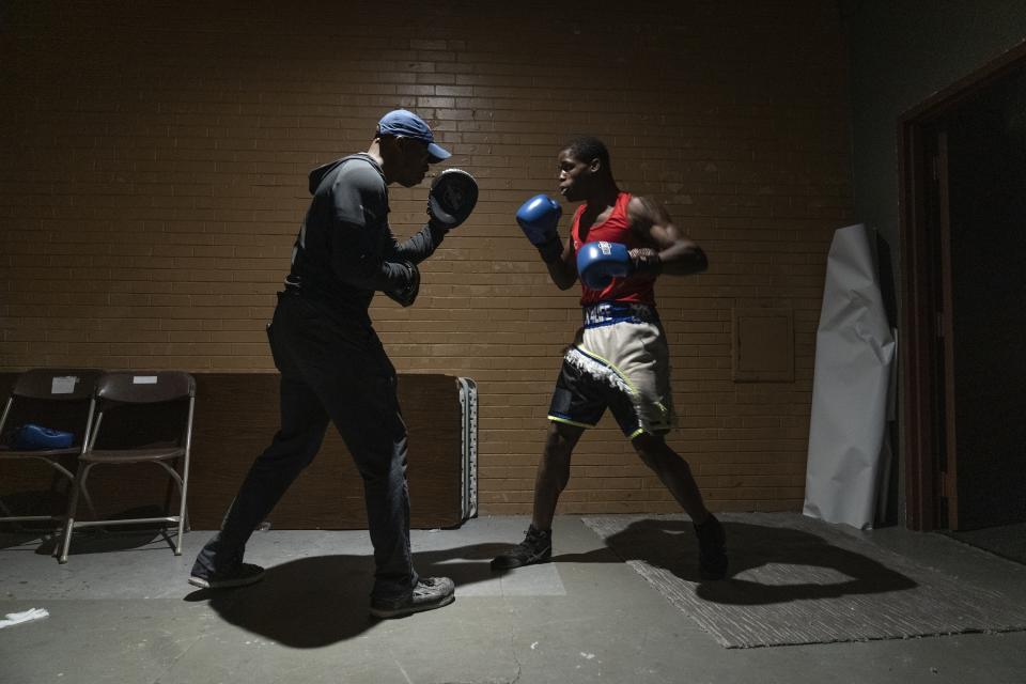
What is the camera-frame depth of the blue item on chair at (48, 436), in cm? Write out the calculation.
Edge pixels: (13, 437), (74, 436)
Physical span across the line of sight ≈ 29.4 cm
Span in the image = √((74 − 13)² + (437 − 436)²) = 61 px
Focal length ≈ 660 px
Distance = focal length × physical span / span in the image = 660 × 29.4 / 61 = 318.1 cm
